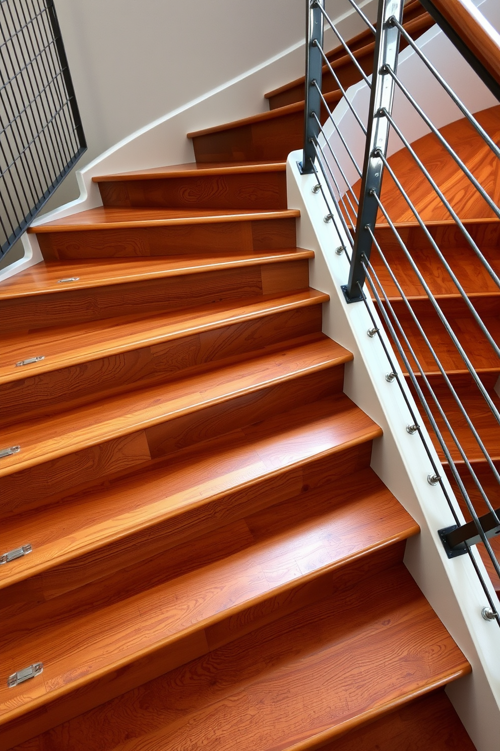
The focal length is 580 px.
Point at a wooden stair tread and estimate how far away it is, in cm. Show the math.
Pixel: (153, 218)
Opposite edges: (30, 227), (300, 213)
Apparent size = sqrt((300 - 30)^2 + (227 - 213)^2) = 270 px
Real size: about 98.0 cm
Distance from the camera = focal length * real size / apparent size = 580 * 98.0 / 270 = 210.5 cm
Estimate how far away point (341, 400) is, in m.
1.827
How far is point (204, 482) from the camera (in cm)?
159.5
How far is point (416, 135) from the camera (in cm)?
237.8
